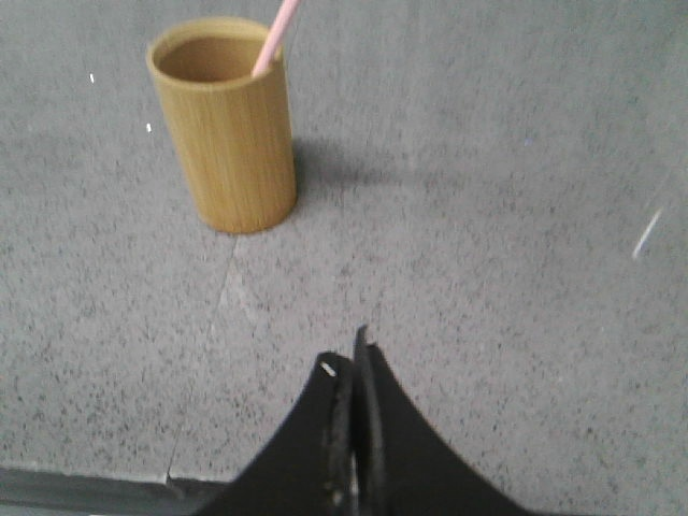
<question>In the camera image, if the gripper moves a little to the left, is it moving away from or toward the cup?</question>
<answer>Toward</answer>
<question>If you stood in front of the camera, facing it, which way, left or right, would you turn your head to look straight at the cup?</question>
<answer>Right</answer>
